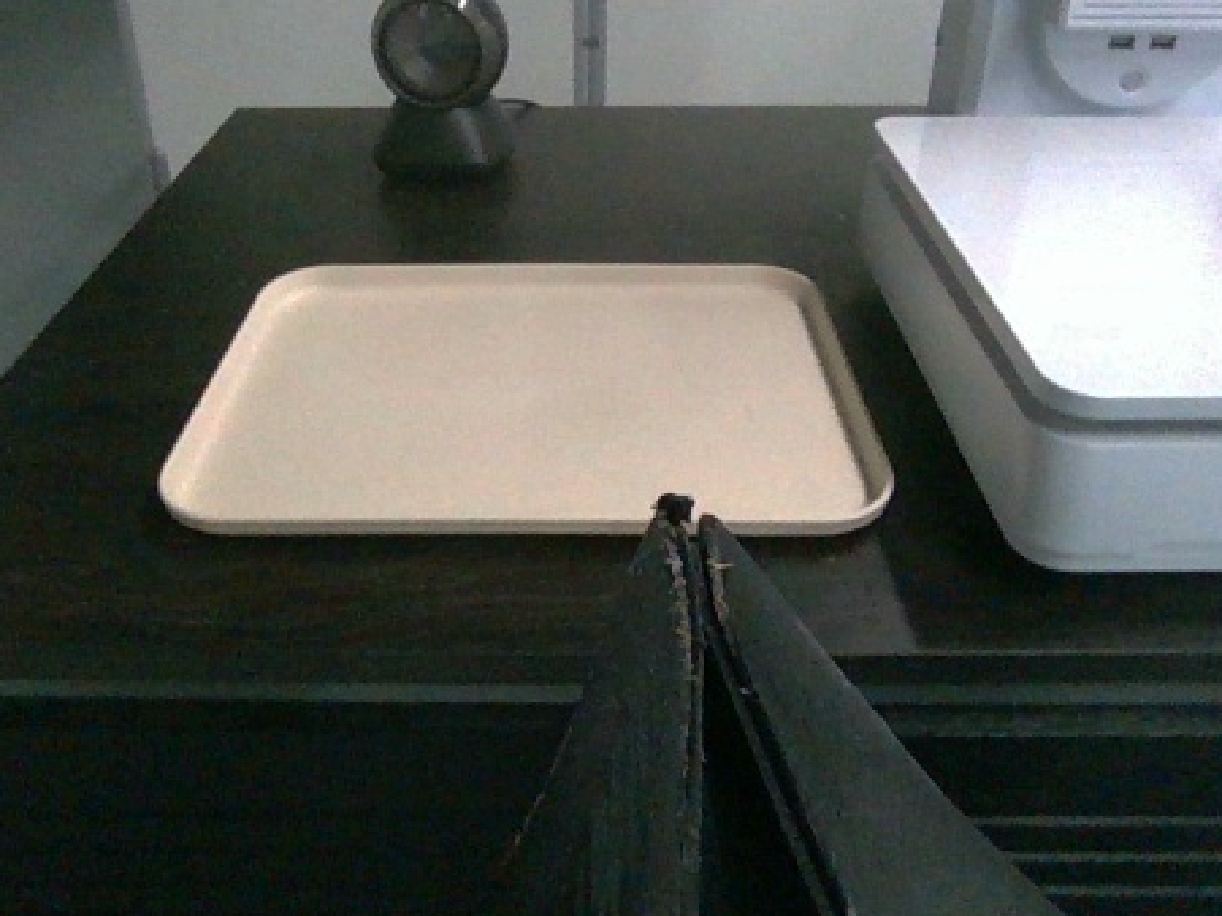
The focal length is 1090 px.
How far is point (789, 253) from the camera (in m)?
0.65
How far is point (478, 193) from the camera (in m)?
0.74
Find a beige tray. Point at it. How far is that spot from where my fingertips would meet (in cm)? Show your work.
Where the fingertips would meet: pixel (681, 569), depth ≈ 10.0 cm
Beige tray: pixel (386, 397), depth ≈ 52.1 cm
Ahead = object depth - fingertip depth = 52.1 - 10.0 = 42.1 cm
Right of the fingertips ≈ -10.5 cm
Down from the fingertips ≈ 1.2 cm
Total distance = √(ahead² + right² + down²) = √(42.1² + (-10.5)² + 1.2²) = 43.4 cm
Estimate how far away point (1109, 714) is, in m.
0.38
